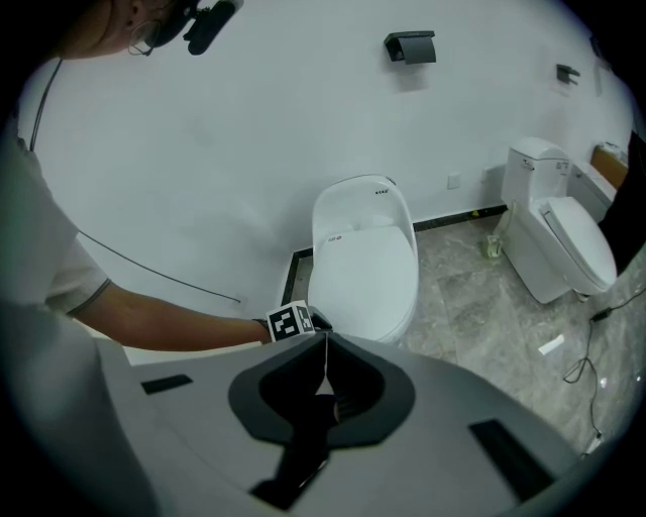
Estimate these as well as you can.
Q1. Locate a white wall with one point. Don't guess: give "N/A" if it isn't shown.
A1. <253, 132>

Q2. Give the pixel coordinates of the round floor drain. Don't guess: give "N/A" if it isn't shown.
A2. N/A

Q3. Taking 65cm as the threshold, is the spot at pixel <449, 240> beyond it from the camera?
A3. Yes.

